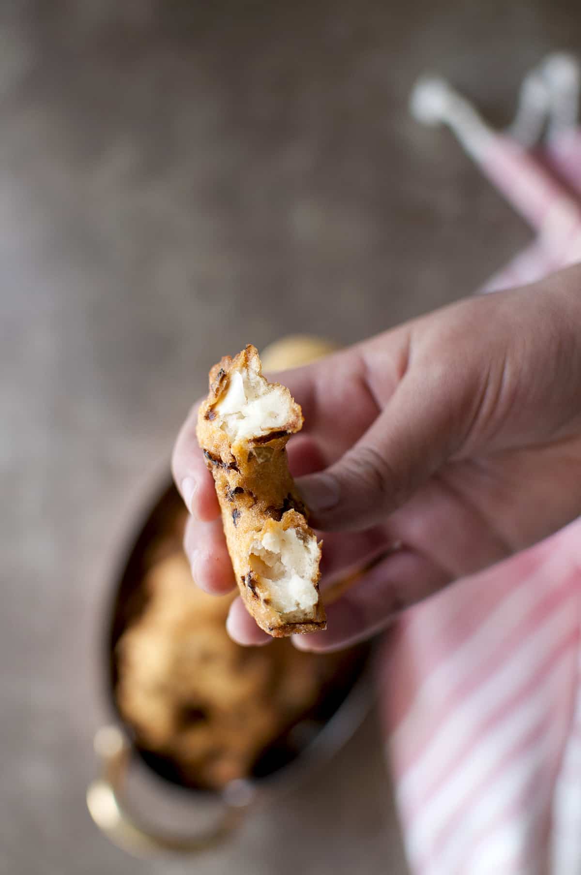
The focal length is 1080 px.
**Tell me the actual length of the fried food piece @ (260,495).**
8.5 centimeters

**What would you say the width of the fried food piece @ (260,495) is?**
2.2 centimeters

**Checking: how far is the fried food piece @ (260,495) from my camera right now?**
33.1 centimeters

